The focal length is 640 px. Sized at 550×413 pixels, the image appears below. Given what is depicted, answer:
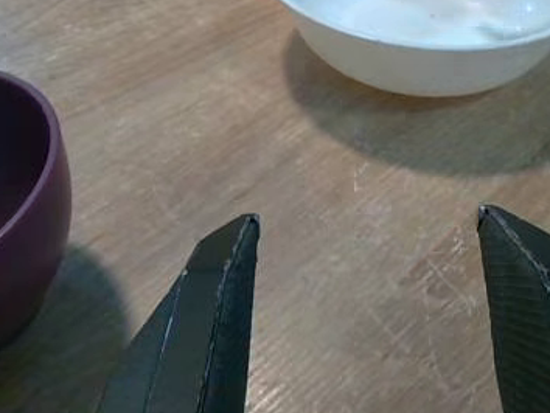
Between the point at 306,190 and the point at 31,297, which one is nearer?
the point at 31,297

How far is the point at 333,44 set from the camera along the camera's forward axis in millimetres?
267

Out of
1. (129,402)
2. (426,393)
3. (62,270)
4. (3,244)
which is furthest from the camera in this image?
(62,270)

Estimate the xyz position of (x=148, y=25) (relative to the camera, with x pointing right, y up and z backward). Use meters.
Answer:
(-0.067, 0.096, -0.334)

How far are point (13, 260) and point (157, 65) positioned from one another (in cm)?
16.3

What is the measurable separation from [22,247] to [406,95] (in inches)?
7.14

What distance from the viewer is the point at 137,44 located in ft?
1.059

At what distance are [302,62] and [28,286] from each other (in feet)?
0.571

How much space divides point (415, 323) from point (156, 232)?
0.100m

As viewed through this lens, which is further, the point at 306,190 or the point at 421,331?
the point at 306,190

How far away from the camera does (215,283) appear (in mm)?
84

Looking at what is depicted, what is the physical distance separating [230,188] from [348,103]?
0.073 m

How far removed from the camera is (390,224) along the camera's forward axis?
0.237 metres

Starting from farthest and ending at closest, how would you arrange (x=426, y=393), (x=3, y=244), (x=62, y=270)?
(x=62, y=270)
(x=426, y=393)
(x=3, y=244)

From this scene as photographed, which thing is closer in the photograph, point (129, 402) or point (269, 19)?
point (129, 402)

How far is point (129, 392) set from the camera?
0.233 feet

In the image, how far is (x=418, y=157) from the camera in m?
0.259

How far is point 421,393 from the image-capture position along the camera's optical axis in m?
0.194

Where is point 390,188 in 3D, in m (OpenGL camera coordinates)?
(0.046, 0.007, -0.248)

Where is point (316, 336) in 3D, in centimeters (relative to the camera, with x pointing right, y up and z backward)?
(1.4, -4.1, -20.8)

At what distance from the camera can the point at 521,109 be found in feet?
0.902

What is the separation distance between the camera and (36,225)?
0.174 meters

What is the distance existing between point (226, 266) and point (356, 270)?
5.56 inches
